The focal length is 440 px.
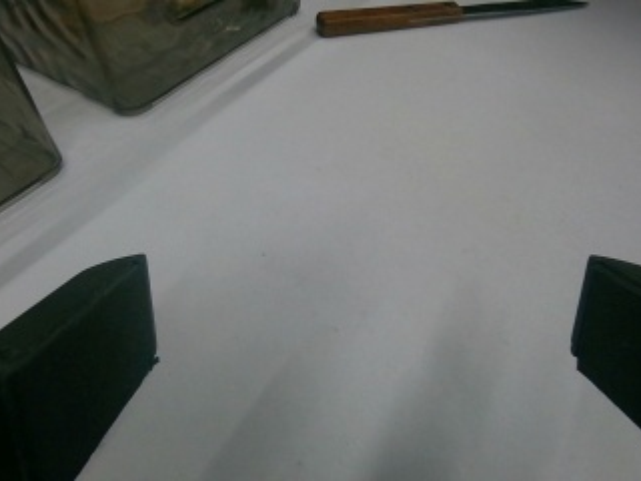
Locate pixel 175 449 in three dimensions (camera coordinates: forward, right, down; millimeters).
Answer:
(121, -40, 58)

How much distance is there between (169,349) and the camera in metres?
0.139

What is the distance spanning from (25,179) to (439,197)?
17.0cm

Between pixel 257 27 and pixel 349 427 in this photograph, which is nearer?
pixel 349 427

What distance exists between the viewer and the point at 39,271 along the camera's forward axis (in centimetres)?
15.4

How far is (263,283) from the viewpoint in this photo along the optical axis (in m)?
0.156

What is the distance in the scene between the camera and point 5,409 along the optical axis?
0.053 metres

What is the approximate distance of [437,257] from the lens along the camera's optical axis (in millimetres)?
167

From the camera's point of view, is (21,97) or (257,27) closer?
(21,97)

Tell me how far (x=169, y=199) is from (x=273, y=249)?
0.165 feet

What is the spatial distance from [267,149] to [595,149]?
16.3 centimetres

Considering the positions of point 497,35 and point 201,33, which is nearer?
point 201,33

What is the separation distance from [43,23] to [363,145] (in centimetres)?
15.3

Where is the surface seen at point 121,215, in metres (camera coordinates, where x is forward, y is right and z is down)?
(0.172, -0.079, -0.010)

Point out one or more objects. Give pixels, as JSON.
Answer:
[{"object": "wooden-handled knife", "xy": [399, 19]}]

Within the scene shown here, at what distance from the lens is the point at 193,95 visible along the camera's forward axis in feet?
0.733

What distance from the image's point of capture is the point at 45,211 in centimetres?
17.1

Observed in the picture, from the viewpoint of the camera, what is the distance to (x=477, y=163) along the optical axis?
20.3cm
